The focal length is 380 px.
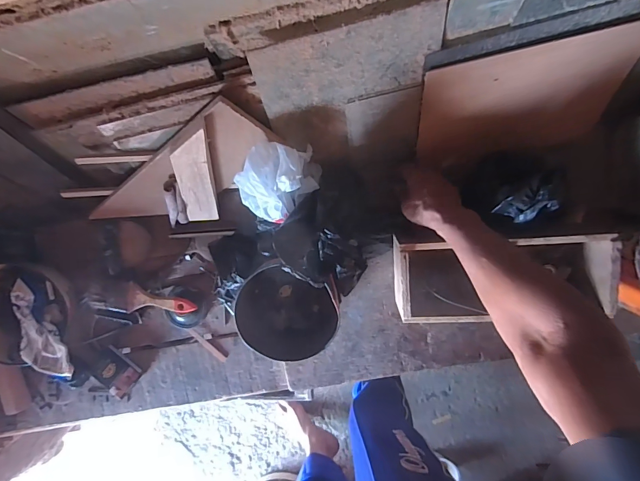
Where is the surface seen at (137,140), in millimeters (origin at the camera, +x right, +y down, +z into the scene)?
(-262, -143, 525)

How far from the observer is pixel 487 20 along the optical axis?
1.505 ft

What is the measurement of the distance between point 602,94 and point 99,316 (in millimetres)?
912

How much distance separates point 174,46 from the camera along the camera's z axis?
447 mm

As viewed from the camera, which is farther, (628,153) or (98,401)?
(98,401)

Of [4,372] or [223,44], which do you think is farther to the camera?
[4,372]

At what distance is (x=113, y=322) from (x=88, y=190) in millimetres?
259

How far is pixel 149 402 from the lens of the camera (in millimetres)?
721

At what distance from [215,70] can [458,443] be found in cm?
126.9

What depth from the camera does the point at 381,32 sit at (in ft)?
1.451

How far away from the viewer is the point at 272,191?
0.535 metres

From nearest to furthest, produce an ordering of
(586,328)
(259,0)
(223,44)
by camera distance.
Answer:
(586,328), (259,0), (223,44)

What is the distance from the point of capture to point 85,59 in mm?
433

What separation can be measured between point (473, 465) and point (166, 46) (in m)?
1.386

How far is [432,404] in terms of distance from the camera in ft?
3.911

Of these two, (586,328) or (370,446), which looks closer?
(586,328)

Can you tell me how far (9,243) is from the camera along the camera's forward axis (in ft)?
2.201

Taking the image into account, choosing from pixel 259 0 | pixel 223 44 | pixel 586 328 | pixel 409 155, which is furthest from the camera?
pixel 409 155

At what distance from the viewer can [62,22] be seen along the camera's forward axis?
0.351 meters

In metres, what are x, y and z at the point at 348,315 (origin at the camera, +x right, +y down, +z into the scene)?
(0.051, 0.137, 0.691)

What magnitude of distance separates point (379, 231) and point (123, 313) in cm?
48.3

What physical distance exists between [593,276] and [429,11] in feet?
1.452

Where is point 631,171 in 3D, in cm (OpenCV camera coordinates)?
(46.9, -10.3, 59.9)
